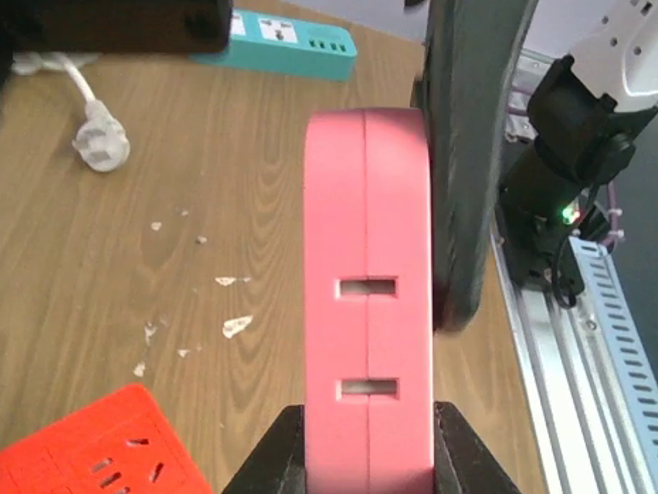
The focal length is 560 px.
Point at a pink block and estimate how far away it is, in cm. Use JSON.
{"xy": [367, 453], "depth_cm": 6.9}
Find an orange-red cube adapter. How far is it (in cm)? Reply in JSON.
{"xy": [97, 493], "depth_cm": 19.4}
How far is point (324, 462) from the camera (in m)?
0.07
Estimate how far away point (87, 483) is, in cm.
19.5
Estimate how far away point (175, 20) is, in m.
0.12
